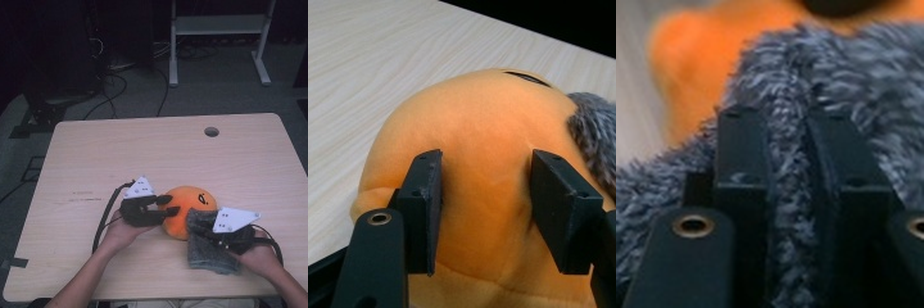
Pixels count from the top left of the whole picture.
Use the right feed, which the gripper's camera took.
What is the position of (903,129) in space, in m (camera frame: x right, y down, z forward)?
(0.023, -0.004, 0.091)

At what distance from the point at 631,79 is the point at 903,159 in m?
0.143

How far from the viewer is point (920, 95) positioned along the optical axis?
0.090 meters

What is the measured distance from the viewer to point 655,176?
3.62 inches

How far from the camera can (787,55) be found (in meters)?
0.100

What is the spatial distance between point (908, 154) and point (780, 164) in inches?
0.87

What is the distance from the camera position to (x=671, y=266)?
62 millimetres

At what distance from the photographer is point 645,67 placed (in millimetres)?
211

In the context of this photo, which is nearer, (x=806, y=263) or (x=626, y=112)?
(x=806, y=263)

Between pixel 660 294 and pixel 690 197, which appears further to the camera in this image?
pixel 690 197

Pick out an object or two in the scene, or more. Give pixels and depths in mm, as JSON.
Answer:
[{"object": "grey fuzzy cloth", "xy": [868, 107], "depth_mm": 92}]

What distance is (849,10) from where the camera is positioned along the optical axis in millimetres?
132

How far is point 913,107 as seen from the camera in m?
0.090

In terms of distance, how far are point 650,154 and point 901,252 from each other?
0.137 metres

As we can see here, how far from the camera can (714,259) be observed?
0.063 metres

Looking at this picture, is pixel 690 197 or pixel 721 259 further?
pixel 690 197

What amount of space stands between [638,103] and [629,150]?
2.3cm

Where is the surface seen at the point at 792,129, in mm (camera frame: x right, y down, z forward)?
(4, -5, 93)
